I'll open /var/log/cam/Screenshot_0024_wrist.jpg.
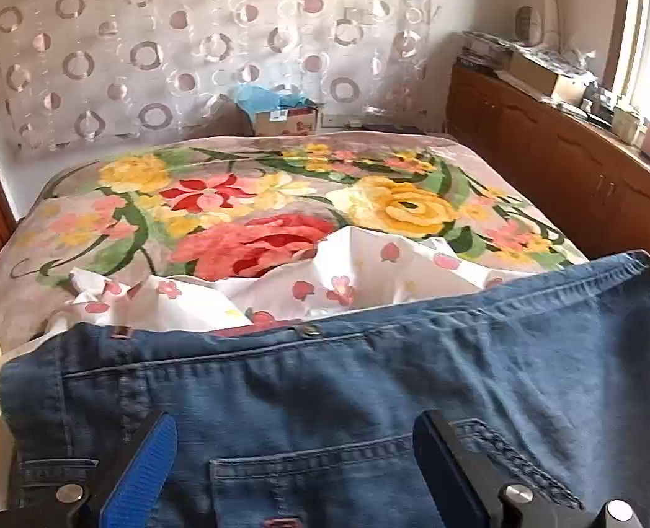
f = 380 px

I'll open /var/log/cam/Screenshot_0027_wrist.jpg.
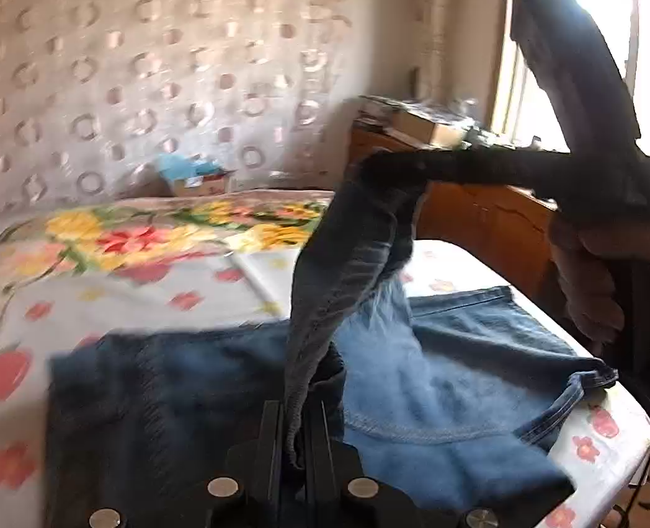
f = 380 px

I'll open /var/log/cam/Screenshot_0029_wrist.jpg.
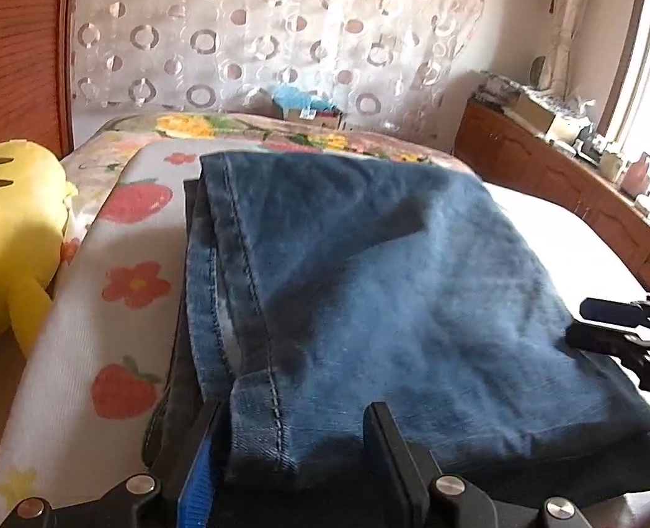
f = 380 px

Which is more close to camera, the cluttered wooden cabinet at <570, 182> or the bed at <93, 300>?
the bed
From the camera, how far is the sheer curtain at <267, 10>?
165.8 cm
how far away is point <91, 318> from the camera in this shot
18.4 cm
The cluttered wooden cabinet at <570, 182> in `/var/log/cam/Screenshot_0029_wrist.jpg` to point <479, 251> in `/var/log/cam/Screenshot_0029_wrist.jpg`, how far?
164.3 cm
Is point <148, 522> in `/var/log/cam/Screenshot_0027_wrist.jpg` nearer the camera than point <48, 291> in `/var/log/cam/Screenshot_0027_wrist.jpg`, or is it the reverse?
point <148, 522> in `/var/log/cam/Screenshot_0027_wrist.jpg`
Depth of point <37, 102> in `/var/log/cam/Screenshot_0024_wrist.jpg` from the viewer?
131.6 cm
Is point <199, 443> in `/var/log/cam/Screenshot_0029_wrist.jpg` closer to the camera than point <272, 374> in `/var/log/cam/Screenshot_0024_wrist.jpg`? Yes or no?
yes
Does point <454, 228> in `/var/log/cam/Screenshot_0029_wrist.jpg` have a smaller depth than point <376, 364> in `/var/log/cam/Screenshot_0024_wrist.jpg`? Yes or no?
no
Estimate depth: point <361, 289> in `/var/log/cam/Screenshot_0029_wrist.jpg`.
16.2 cm
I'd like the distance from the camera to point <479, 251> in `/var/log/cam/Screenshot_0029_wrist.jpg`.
23.1 cm
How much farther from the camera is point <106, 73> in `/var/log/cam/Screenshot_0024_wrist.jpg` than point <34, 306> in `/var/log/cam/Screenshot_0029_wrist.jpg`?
105.7 cm
